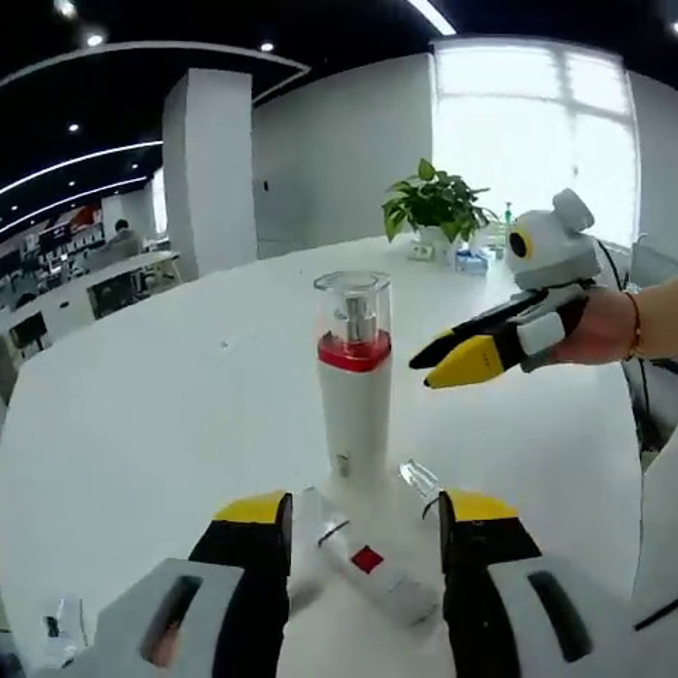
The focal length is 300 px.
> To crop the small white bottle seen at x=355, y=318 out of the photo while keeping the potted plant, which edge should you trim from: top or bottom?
bottom
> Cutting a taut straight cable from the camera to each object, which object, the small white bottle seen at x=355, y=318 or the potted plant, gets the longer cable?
the potted plant
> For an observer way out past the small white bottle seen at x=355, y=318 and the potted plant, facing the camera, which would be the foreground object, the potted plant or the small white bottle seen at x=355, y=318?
the potted plant
